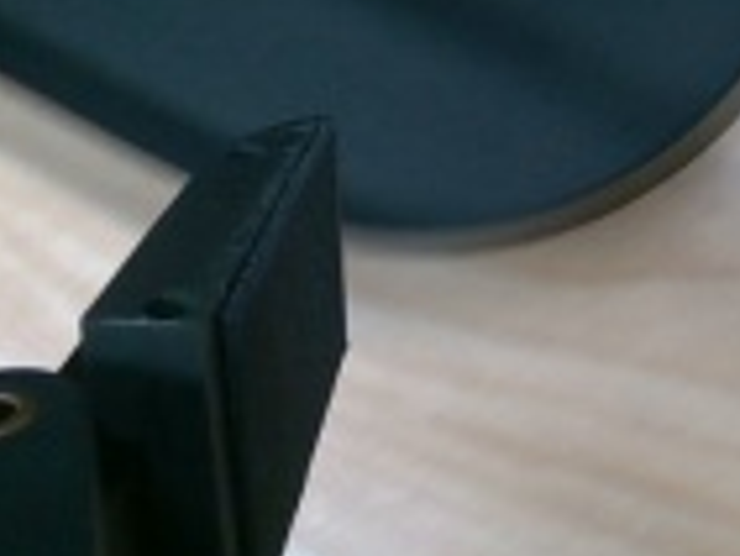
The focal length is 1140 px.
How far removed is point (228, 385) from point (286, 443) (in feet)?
0.041

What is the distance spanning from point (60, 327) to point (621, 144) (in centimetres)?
11.0

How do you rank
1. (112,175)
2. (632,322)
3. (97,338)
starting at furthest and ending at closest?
(112,175) > (632,322) > (97,338)

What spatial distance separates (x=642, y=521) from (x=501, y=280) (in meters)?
0.048

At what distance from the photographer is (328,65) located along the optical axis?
217 mm

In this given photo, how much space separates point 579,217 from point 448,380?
0.037m

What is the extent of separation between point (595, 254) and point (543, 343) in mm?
18

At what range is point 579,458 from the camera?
0.198 metres

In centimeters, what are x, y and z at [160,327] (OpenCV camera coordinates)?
(-1.3, 0.3, 7.4)

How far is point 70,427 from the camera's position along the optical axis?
0.071 m

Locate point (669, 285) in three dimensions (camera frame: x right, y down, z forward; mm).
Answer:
(53, 1, 198)

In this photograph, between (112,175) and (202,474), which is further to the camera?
(112,175)

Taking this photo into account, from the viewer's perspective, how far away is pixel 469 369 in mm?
205

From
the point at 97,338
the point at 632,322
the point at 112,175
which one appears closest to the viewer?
the point at 97,338

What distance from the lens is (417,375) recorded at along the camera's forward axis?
0.207 m

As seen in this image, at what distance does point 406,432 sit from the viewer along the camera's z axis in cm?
20.6

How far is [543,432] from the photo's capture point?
7.89 inches

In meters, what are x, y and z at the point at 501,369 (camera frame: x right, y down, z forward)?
(0.024, 0.016, 0.203)

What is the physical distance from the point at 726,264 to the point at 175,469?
14.1 centimetres

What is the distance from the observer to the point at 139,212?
22.4cm

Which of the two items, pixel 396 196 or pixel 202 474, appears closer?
pixel 202 474

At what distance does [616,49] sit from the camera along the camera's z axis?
20.3cm

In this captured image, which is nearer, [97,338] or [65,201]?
[97,338]
